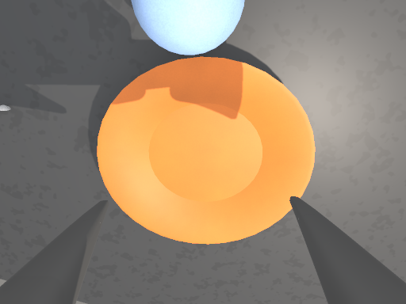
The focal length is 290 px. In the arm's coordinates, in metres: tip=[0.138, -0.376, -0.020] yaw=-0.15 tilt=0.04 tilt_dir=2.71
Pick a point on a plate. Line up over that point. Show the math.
Plate: pixel (205, 150)
Spot straight below the gripper: (201, 143)
Gap right in the picture ≈ 0.003 m
Gap up in the picture ≈ -0.006 m
Picture right, in the arm's axes = (cos(yaw), sin(yaw)) = (cos(-0.15), sin(-0.15)) = (0.989, -0.149)
Picture up, in the arm's axes = (-sin(yaw), cos(yaw)) = (0.149, 0.989)
Move = gap right * picture right + gap up * picture up = 0.003 * (0.989, -0.149) + (-0.006) * (0.149, 0.989) = (0.002, -0.006) m
New position = tip + move = (0.138, -0.376) + (0.002, -0.006) = (0.140, -0.382) m
Length of the move = sqrt(0.002^2 + (-0.006)^2) = 0.006 m
Already lined up (within 0.02 m)? 0.006 < 0.02, so yes
